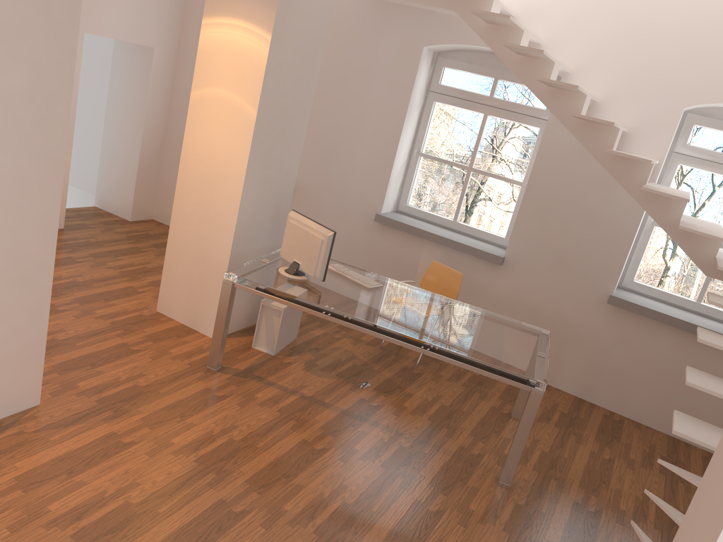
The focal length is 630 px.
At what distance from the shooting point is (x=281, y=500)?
3.36 m

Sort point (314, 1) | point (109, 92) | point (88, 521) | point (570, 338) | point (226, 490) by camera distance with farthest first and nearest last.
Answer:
point (109, 92), point (570, 338), point (314, 1), point (226, 490), point (88, 521)

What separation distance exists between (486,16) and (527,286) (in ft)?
7.81

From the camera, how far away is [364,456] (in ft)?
12.9

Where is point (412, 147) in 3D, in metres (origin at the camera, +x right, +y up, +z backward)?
(0.52, 1.26, -6.38)

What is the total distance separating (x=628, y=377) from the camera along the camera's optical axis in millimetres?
5426

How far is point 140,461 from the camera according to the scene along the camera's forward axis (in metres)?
3.38

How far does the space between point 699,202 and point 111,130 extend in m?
6.68

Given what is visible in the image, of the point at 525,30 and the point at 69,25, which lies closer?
the point at 69,25

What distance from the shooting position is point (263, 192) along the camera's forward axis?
16.0ft

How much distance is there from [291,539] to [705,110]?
4.63 meters

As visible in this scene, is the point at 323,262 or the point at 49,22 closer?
the point at 49,22

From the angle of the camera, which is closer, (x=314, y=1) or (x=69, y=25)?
(x=69, y=25)

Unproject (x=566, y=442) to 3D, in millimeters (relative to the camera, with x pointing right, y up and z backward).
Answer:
(1560, -1308, -4763)

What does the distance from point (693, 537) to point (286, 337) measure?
143 inches

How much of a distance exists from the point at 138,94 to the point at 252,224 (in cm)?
314

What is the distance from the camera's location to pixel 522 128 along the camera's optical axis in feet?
24.8

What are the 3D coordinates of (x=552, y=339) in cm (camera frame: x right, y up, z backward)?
(173, -62, -567)

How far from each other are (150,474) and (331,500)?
0.98 metres

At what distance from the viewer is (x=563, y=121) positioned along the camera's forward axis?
4.72 meters

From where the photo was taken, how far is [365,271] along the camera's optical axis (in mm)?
5125

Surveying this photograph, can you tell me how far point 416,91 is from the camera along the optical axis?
6002mm

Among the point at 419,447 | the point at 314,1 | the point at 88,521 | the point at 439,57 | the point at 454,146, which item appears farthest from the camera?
the point at 454,146
